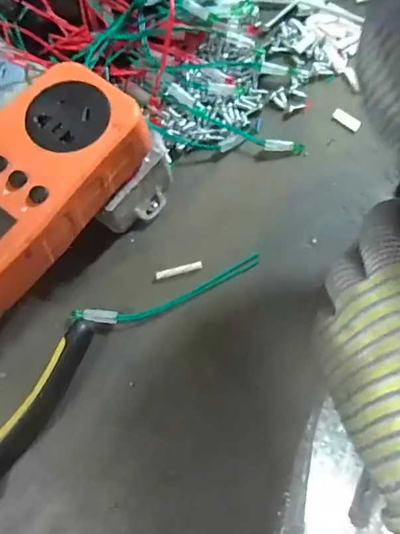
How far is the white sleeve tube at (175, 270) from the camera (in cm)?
26.1
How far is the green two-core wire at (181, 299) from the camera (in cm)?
25.6
